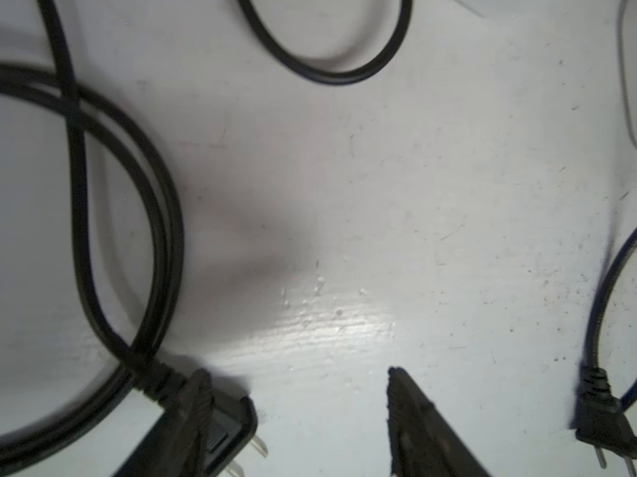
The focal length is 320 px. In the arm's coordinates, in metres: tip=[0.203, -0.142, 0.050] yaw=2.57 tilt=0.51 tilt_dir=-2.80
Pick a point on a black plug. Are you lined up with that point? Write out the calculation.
Black plug: at (601, 422)
Spot straight below the gripper: (266, 322)
Error right in the image ~ 0.194 m
Error up in the image ~ -0.078 m
Image right, in the arm's axes = (cos(yaw), sin(yaw)) = (cos(2.57), sin(2.57)) = (-0.841, 0.541)
Image up, in the arm's axes = (-sin(yaw), cos(yaw)) = (-0.541, -0.841)
Move = error right * image right + error up * image up = 0.194 * (-0.841, 0.541) + (-0.078) * (-0.541, -0.841) = (-0.121, 0.171) m
Target = tip + move = (0.203, -0.142) + (-0.121, 0.171) = (0.082, 0.029) m
Distance to move = sqrt((-0.121)**2 + 0.171**2) = 0.209 m
Lined up (within 0.02 m)? 0.209 >= 0.02, so no
